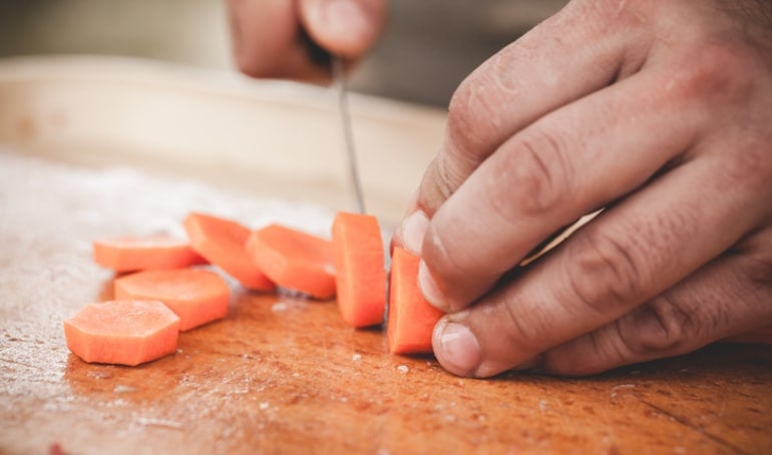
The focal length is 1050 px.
How long is the carrot piece near (122, 332) from one end to the other?

roughly 2.8 centimetres

From the camera, how far is the carrot piece near (122, 332)?

roughly 25.5 centimetres

